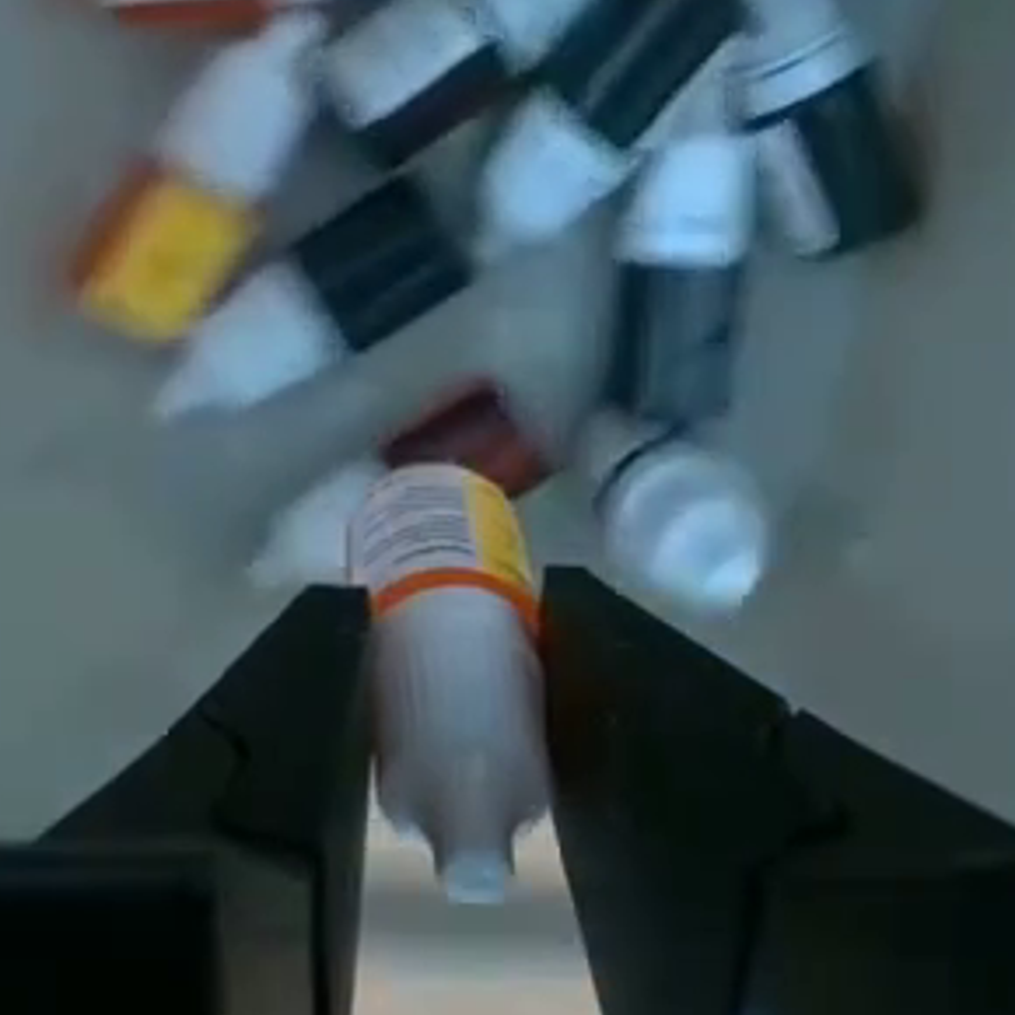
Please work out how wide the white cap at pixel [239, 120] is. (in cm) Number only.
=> 1.7
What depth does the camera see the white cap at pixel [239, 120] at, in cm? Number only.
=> 15.2
